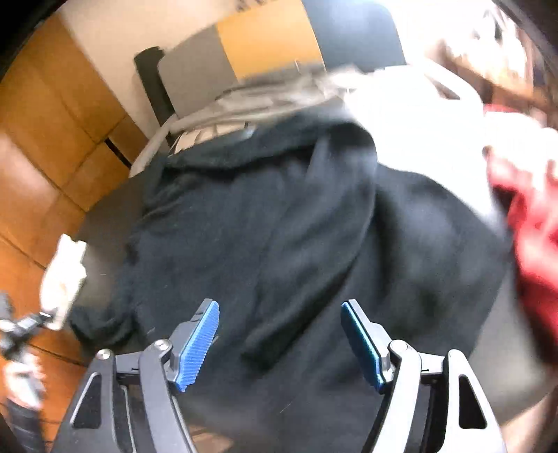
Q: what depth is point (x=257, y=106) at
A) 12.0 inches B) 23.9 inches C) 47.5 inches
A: B
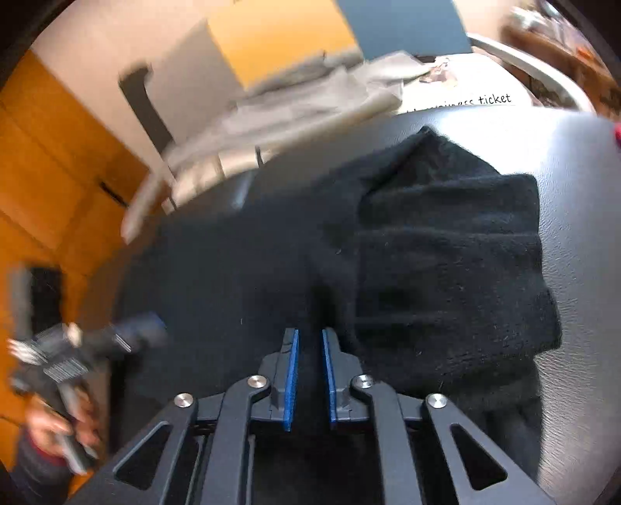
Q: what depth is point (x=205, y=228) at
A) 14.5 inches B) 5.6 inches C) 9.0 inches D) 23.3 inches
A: C
